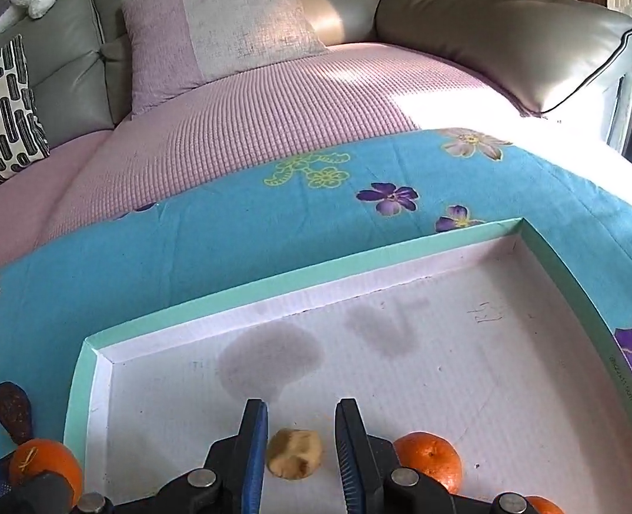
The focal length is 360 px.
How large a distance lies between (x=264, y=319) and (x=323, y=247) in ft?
0.23

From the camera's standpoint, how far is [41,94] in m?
0.69

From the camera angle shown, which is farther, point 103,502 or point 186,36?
point 186,36

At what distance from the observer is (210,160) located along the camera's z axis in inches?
15.88

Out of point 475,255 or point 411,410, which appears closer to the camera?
point 411,410

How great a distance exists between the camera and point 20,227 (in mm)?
464

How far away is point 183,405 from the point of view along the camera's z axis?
17.9cm

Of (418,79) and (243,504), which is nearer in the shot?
(243,504)

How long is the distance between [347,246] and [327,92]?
0.30m

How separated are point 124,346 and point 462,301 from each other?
208 mm

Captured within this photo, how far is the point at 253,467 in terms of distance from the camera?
0.08 m

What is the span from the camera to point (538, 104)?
398 millimetres

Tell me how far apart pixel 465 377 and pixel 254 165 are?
12.44 inches

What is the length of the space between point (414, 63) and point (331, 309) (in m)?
0.49

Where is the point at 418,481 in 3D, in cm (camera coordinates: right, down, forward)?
(2.5, 5.1, 7.0)

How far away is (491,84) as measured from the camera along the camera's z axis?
45.4 centimetres

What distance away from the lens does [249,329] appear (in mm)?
209

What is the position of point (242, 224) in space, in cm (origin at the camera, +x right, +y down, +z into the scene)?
(-5.9, -2.7, 28.8)

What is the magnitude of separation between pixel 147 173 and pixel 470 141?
37.5 cm

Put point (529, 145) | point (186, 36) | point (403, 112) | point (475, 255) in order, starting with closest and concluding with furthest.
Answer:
point (475, 255), point (529, 145), point (403, 112), point (186, 36)

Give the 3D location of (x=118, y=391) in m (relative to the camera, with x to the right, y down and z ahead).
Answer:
(-0.125, 0.082, 0.191)

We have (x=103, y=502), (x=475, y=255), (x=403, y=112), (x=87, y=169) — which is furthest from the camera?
(x=87, y=169)

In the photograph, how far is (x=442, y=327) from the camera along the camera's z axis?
0.622 ft
